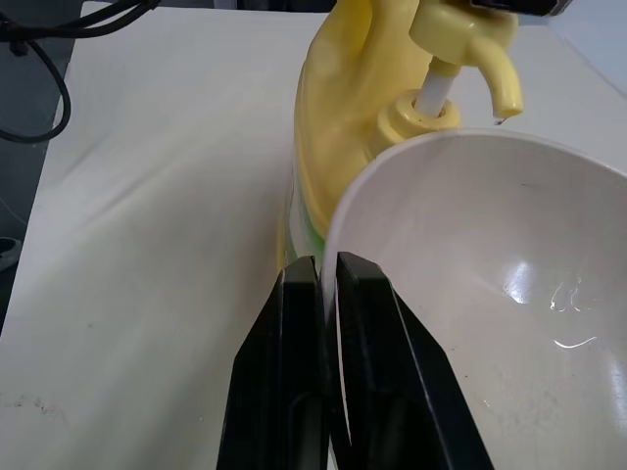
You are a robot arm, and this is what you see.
direct distance pixel 406,337–pixel 141,173 (metres) ... 0.287
direct distance pixel 49,194–pixel 528,227 (metres) ... 0.309
direct distance pixel 177,337–pixel 168,206 (metres) ... 0.104
nearer to lens (pixel 528,227 / pixel 406,337) ... pixel 406,337
range offset pixel 177,337 behind pixel 576,228 (metres) ... 0.089
